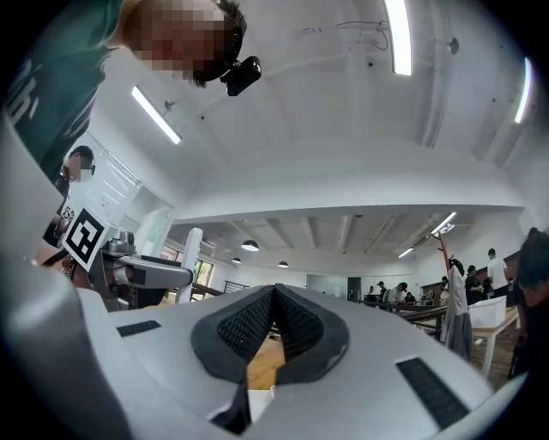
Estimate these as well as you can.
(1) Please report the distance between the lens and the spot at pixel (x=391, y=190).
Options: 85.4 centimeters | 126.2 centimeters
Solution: 126.2 centimeters
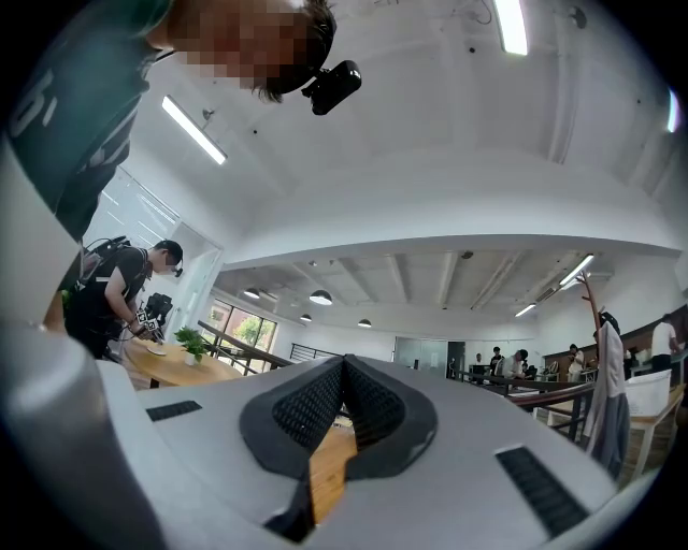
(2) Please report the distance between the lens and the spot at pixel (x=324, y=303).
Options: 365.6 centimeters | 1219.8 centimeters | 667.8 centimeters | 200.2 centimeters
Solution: 365.6 centimeters
